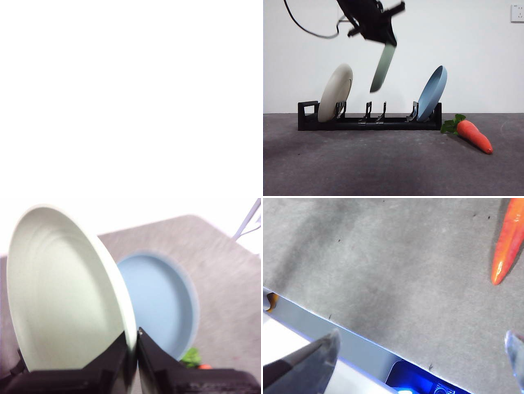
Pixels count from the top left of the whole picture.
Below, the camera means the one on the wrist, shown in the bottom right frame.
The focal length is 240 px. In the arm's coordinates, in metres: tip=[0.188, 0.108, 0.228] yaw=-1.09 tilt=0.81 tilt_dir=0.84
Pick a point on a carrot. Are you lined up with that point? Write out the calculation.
Carrot: at (514, 233)
Going straight down, the gripper lands at: (480, 365)
Error right in the picture ≈ 0.064 m
Error up in the picture ≈ 0.168 m
Picture right, in the arm's axes = (cos(yaw), sin(yaw)) = (cos(-1.09), sin(-1.09)) = (0.462, -0.887)
Picture up, in the arm's axes = (-sin(yaw), cos(yaw)) = (0.887, 0.462)
Move = error right × picture right + error up × picture up = 0.064 × (0.462, -0.887) + 0.168 × (0.887, 0.462) = (0.179, 0.021) m
Goal = tip + move = (0.188, 0.108) + (0.179, 0.021) = (0.367, 0.129) m
Length of the move = √(0.179² + 0.021²) = 0.180 m
Lined up (within 0.02 m)? 0.180 ≥ 0.02, so no
